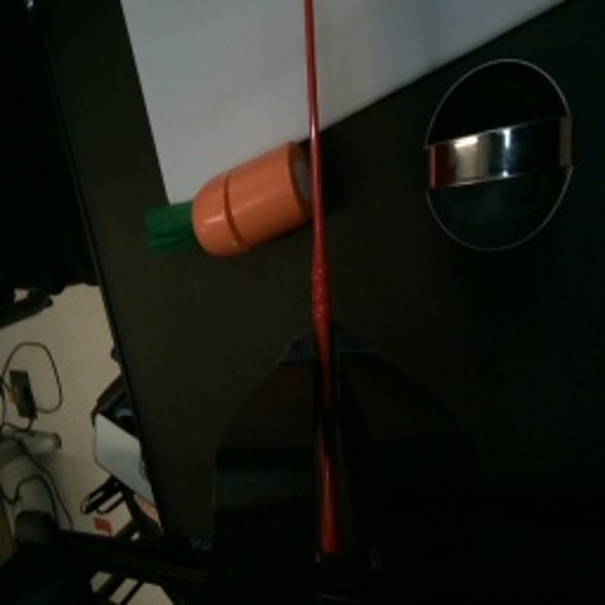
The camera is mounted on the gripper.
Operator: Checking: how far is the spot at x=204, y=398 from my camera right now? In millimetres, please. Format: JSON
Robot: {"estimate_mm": 290}
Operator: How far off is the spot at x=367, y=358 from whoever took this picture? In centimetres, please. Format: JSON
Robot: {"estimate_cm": 11.1}
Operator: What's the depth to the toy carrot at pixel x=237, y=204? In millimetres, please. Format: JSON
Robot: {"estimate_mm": 209}
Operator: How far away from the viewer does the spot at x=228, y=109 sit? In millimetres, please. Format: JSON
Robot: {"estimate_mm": 234}
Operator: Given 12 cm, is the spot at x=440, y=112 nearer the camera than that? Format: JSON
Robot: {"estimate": false}
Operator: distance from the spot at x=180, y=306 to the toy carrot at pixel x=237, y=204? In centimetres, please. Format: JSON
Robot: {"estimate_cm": 10.5}
